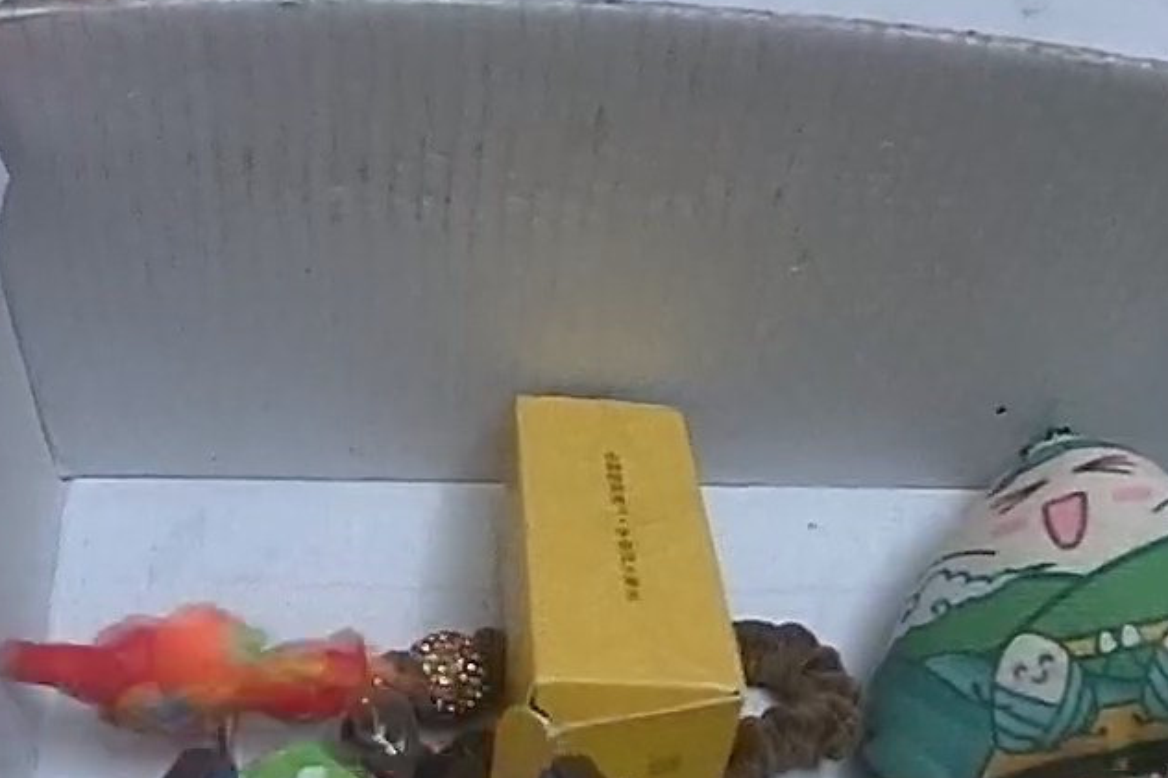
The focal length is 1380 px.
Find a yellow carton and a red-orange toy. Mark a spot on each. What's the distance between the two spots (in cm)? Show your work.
Yellow carton: pixel (623, 668), depth ≈ 18.5 cm
Red-orange toy: pixel (182, 675), depth ≈ 20.4 cm
Offset in the image plane ≈ 6.3 cm
Depth offset = 20.4 - 18.5 = 1.9 cm
Straight-line distance = sqrt(offset in the image plane^2 + depth offset^2) = sqrt(6.3^2 + 1.9^2) = 6.6 cm
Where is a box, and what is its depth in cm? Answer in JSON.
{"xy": [193, 300], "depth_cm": 22.0}
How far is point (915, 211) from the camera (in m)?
0.203
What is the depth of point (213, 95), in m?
0.187
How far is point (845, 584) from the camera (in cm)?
25.1
